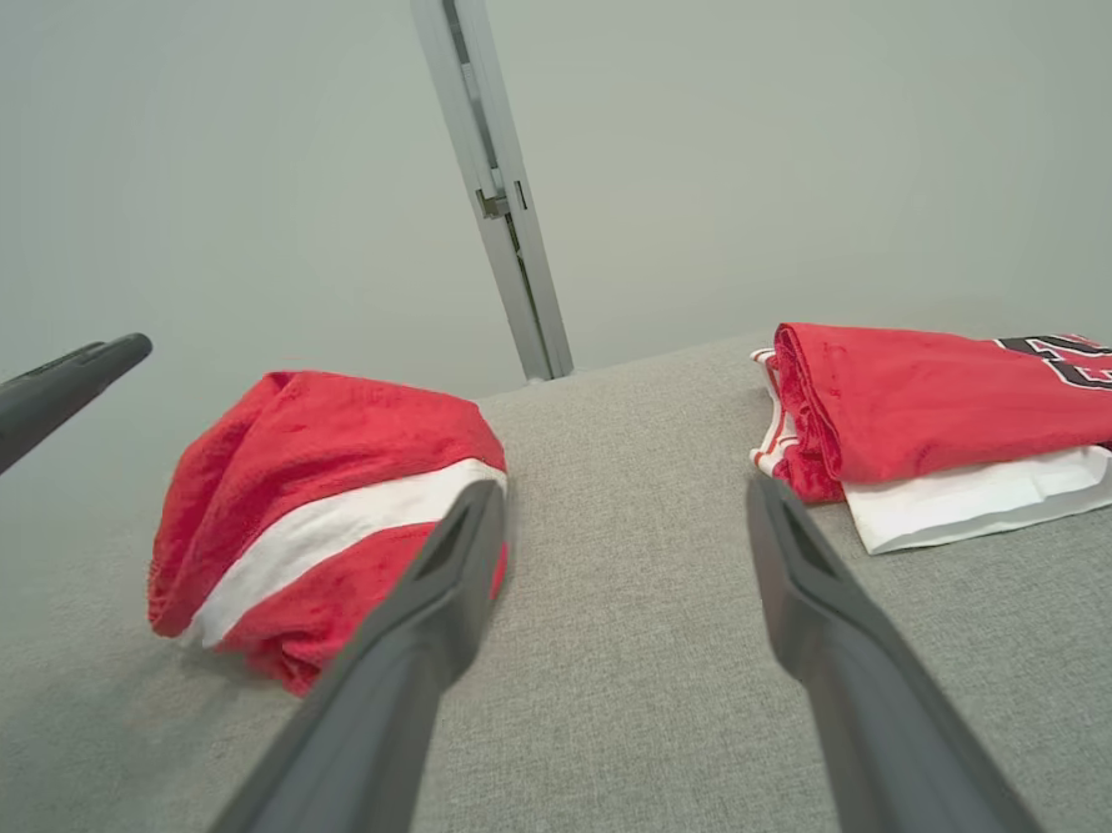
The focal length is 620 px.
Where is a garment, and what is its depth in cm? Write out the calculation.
Pixel: (316, 485)
Edges: (186, 633), (419, 389)
Span in pixels = √((419 - 186)² + (633 - 389)²) = 337 px
True span ≈ 16.1 cm
Distance from the camera = focal length · true span / span in pixels = 620 · 16.1 / 337 = 29.6 cm
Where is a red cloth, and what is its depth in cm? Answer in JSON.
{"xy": [916, 404], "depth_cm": 32.3}
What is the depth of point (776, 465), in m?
0.33
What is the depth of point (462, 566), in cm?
8.9
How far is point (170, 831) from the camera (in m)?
0.24
